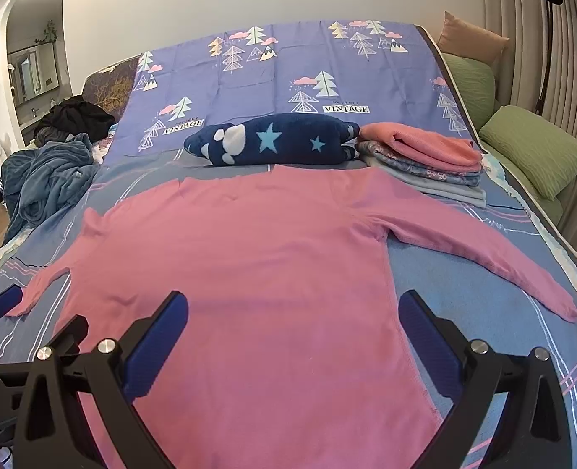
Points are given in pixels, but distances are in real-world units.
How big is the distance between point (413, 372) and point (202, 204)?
34.6 centimetres

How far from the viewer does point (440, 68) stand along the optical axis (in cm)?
82.6

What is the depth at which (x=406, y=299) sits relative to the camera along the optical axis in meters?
0.102

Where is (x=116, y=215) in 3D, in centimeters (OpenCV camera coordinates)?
(-30.0, -2.9, 37.6)

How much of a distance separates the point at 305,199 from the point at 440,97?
2.969ft

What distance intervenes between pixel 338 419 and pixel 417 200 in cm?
30.2

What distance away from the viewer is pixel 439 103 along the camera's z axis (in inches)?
31.73

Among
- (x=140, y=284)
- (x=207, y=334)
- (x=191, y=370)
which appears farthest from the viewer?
(x=140, y=284)

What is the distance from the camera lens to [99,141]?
0.889 m

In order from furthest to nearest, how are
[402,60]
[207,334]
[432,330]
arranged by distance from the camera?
[402,60] → [207,334] → [432,330]

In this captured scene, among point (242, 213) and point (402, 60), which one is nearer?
point (242, 213)

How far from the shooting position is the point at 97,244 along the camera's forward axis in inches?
12.45

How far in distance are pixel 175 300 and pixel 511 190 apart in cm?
75.9

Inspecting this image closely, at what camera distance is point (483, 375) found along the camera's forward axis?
0.049 meters

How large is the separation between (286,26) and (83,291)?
1.306 metres

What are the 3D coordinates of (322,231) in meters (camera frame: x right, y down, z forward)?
(0.040, -0.003, 0.300)

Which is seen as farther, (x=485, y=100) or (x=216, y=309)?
(x=485, y=100)

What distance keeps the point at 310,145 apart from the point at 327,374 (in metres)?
0.368

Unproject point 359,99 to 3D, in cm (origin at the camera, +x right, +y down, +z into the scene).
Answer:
(26.1, -49.4, 82.8)

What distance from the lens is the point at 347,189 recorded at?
36.3 centimetres

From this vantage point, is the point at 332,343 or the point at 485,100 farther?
the point at 485,100

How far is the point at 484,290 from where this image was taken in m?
0.221

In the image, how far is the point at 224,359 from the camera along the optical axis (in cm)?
19.0
